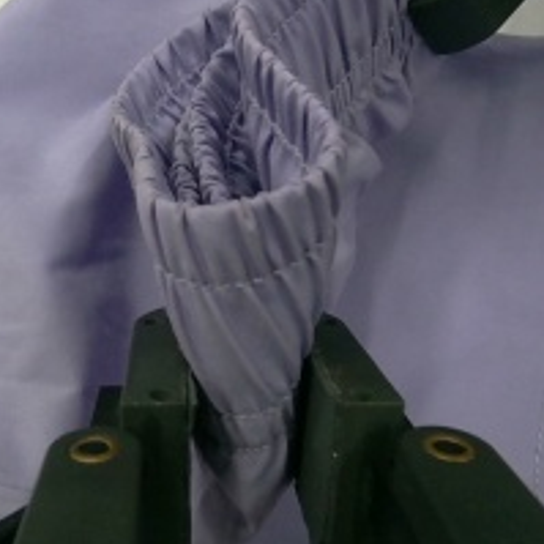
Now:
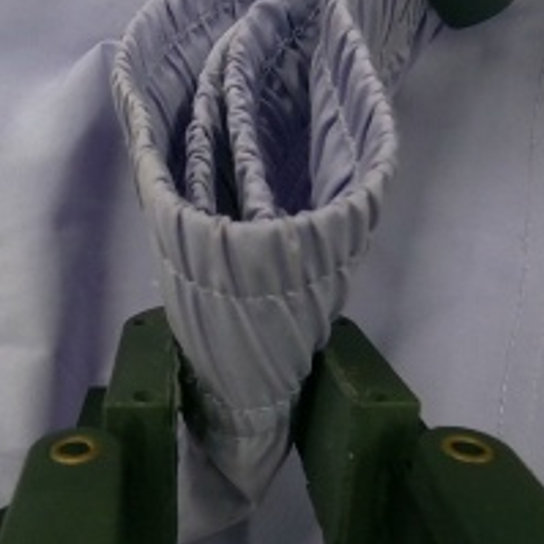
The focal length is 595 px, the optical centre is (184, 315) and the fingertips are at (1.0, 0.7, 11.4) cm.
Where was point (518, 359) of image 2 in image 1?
out of view
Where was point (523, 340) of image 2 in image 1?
out of view
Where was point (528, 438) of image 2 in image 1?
out of view
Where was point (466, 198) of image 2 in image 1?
[496, 244]
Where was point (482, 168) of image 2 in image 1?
[513, 214]
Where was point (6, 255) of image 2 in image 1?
[32, 291]
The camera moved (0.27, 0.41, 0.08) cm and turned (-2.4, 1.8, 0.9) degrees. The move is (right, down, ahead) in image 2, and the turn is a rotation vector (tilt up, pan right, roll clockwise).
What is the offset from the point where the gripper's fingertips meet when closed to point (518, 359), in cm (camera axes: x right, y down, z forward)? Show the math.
Same point in image 1: out of view, so can't triangulate
Estimated depth ≈ 13.4 cm
Right of the camera = (x - centre x) * depth / focal length = (518 - 184) * 13.4 / 595 = 7.5 cm
Down from the camera = (y - centre y) * depth / focal length = (359 - 315) * 13.4 / 595 = 1.0 cm
From the fingertips = (right, down, depth) - fingertips = (7.5, 1.0, 13.4) - (1.0, 0.7, 11.4) = (6.5, 0.3, 2.0) cm
Would closing now pinch that exact spot? no
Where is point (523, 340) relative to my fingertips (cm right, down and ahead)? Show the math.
Same point in image 1: out of view, so can't triangulate
Estimated depth ≈ 13.7 cm
Right of the camera = (x - centre x) * depth / focal length = (523 - 184) * 13.7 / 595 = 7.8 cm
Down from the camera = (y - centre y) * depth / focal length = (340 - 315) * 13.7 / 595 = 0.6 cm
From the fingertips = (right, down, depth) - fingertips = (7.8, 0.6, 13.7) - (1.0, 0.7, 11.4) = (6.8, -0.1, 2.3) cm
Would closing now pinch that exact spot? no
